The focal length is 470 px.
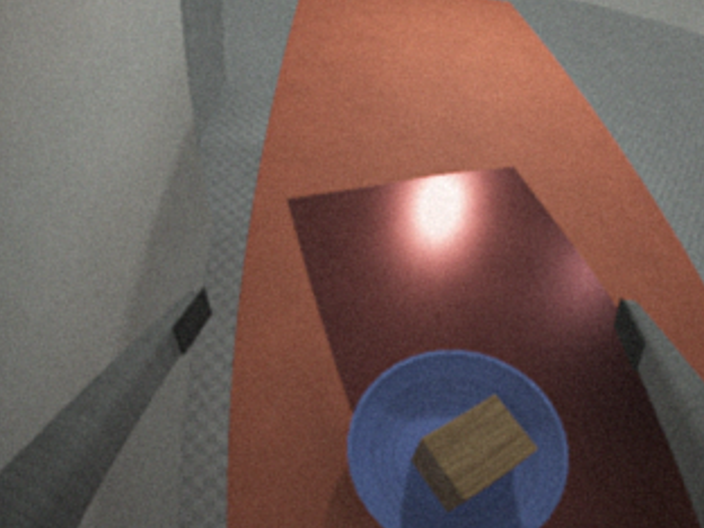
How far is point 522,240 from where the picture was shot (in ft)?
1.656

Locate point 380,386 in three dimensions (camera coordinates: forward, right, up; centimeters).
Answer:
(36.0, 2.0, -9.6)

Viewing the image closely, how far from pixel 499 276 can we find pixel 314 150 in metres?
0.280

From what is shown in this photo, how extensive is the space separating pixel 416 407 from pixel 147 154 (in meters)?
0.888

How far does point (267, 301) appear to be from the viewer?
1.445 ft

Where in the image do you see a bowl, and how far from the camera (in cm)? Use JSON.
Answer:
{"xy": [425, 407], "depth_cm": 37.4}

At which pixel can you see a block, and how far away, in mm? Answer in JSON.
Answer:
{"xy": [472, 452], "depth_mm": 295}

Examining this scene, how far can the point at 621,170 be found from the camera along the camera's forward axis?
0.605 m

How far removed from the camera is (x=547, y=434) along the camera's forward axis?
33.9 cm

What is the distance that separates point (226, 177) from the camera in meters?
1.882

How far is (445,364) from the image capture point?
14.91 inches

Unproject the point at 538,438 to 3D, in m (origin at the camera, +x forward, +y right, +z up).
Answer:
(0.343, 0.144, -0.145)

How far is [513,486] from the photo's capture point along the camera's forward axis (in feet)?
1.075

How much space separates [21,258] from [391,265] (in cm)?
48.9

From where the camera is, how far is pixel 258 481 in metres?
0.335
